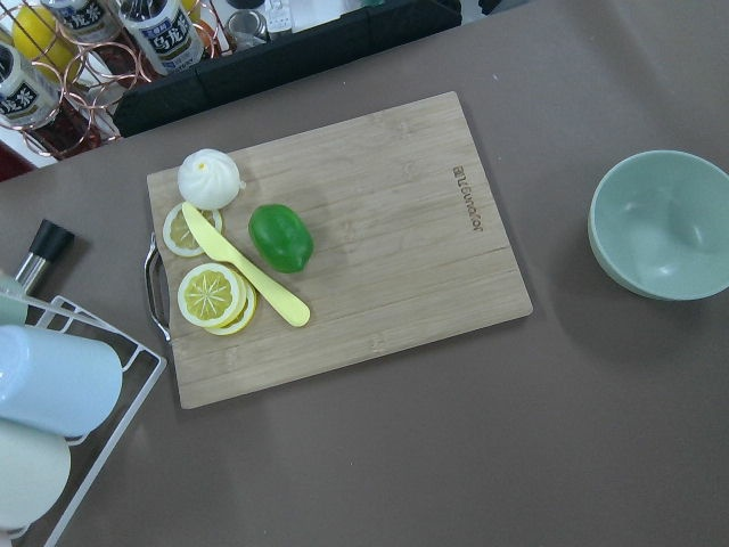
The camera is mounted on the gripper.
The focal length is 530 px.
Quick one: depth of pixel 530,329?
Around 48.6 centimetres
Given pixel 75,366 and pixel 606,481, return the one farther from the camera.
Pixel 606,481
Tell me the distance from the camera to pixel 529,117.
Around 54.5 centimetres
Who is nearer to the camera, pixel 234,326 or pixel 589,59?
Pixel 234,326
